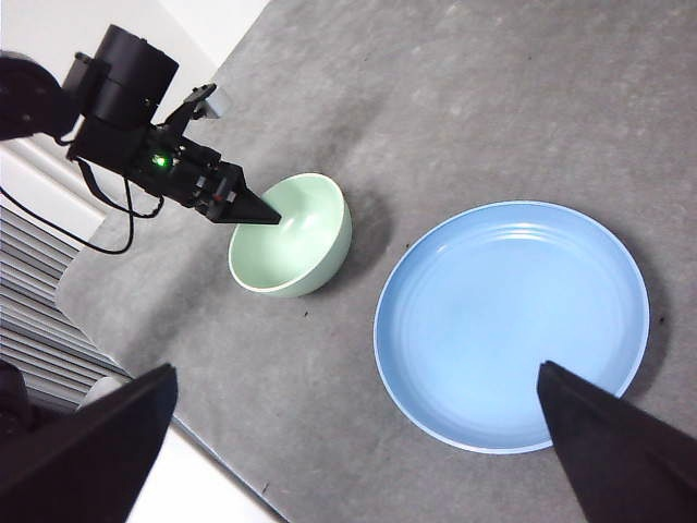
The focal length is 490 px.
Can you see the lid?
No

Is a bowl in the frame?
Yes

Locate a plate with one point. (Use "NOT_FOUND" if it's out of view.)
[512, 323]

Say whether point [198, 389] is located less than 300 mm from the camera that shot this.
No

